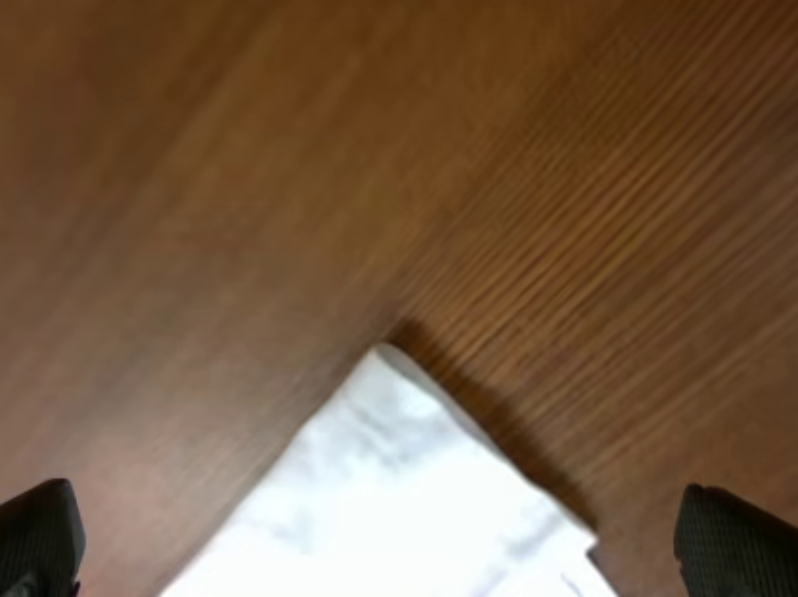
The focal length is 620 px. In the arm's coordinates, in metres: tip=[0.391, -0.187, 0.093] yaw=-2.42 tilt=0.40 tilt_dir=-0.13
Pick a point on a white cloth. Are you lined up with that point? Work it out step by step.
White cloth: at (395, 534)
Where the gripper would land: (484, 355)
Error right in the picture: about -0.028 m
Error up in the picture: about -0.064 m
Picture right, in the arm's axes = (cos(yaw), sin(yaw)) = (cos(-2.42), sin(-2.42)) = (-0.751, -0.661)
Picture up, in the arm's axes = (-sin(yaw), cos(yaw)) = (0.661, -0.751)
Move = error right * picture right + error up * picture up = -0.028 * (-0.751, -0.661) + (-0.064) * (0.661, -0.751) = (-0.021, 0.067) m
Goal = tip + move = (0.391, -0.187) + (-0.021, 0.067) = (0.370, -0.120) m
Length of the move = sqrt((-0.021)^2 + 0.067^2) = 0.070 m
Lined up (within 0.02 m)? 0.070 >= 0.02, so no
